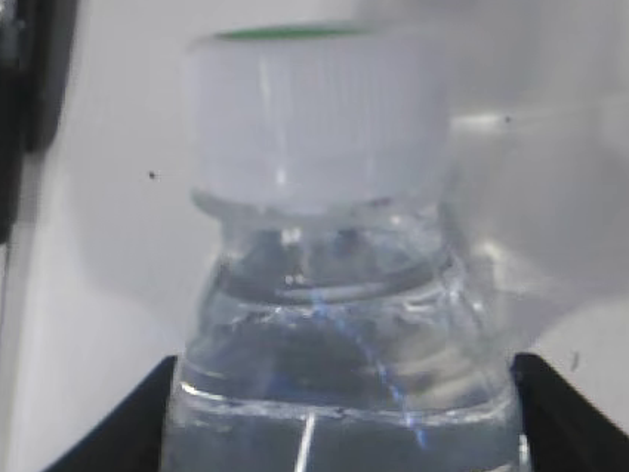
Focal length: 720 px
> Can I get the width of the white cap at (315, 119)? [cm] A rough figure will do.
3cm
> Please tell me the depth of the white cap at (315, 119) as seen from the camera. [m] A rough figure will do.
0.12m
